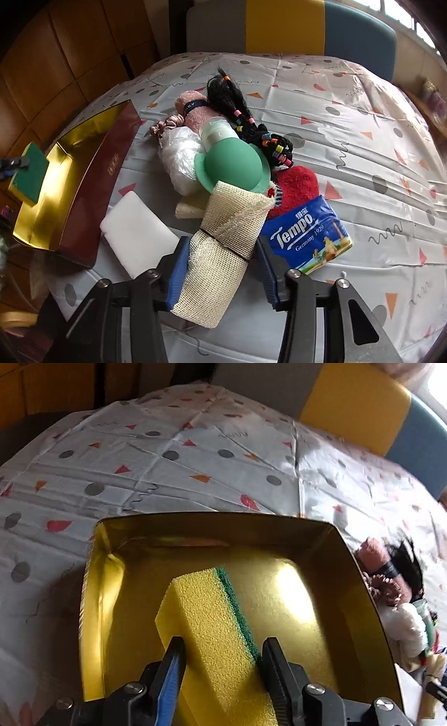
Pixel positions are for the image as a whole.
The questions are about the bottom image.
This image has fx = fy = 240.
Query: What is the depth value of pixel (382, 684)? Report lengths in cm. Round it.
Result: 18 cm
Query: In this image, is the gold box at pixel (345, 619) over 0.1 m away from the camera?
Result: Yes
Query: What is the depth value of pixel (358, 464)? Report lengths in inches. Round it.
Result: 25 in
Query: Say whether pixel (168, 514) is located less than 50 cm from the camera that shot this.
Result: Yes
